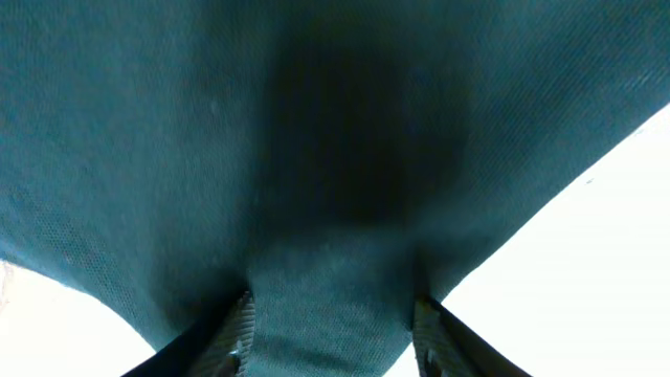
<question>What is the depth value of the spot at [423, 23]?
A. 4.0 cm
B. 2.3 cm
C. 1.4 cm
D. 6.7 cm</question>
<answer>D</answer>
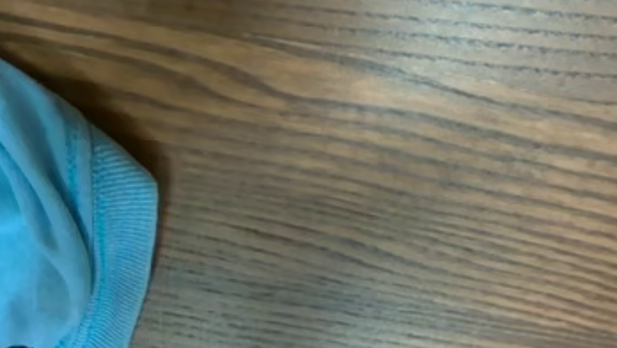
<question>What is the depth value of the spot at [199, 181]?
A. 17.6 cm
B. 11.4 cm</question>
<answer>A</answer>
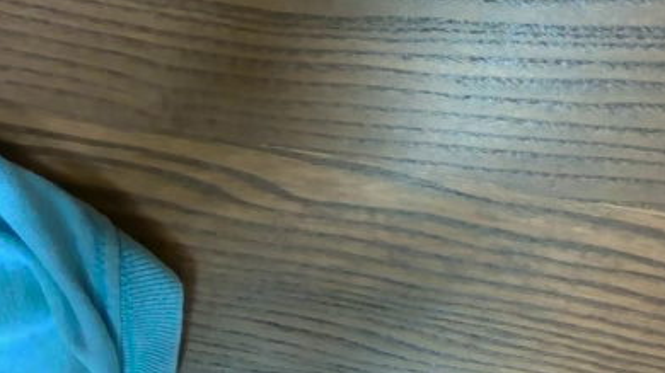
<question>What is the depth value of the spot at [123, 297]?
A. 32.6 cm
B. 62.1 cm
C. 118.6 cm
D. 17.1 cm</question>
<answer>D</answer>
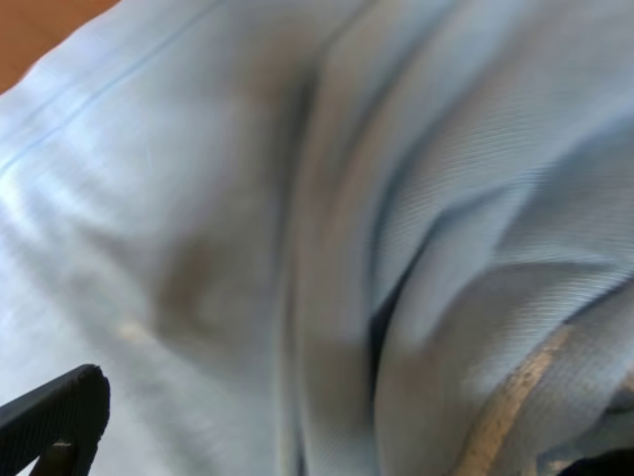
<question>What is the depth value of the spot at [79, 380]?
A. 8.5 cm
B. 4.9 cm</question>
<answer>A</answer>
